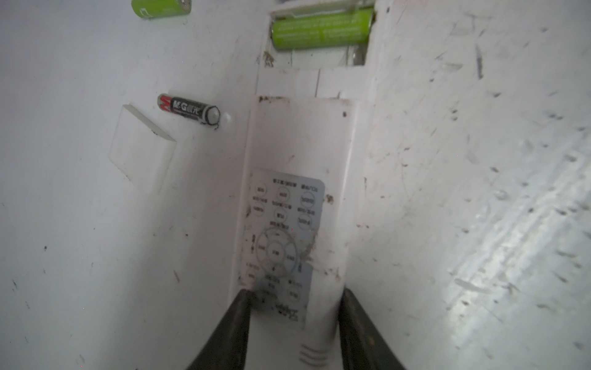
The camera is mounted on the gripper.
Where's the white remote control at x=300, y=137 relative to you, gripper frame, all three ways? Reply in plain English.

It needs 3 millimetres to the right, 65 millimetres up and 19 millimetres forward.

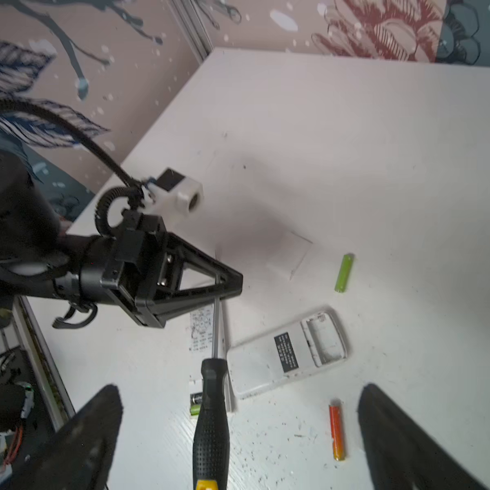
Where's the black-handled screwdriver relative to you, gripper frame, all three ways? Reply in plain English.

It needs 18 millimetres to the left, 101 millimetres down and 53 millimetres forward.

